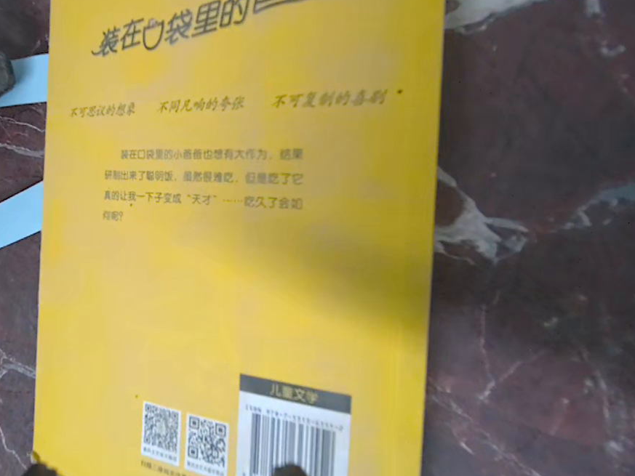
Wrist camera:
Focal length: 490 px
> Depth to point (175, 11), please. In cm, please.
Approx. 16.3 centimeters.
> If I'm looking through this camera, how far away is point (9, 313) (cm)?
Approx. 20.8 centimeters.
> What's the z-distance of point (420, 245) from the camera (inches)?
Approx. 6.1 inches.
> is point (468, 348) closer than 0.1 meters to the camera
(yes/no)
No.
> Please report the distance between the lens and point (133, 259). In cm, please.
Approx. 17.1 centimeters.
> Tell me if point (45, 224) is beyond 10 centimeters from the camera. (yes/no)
Yes.
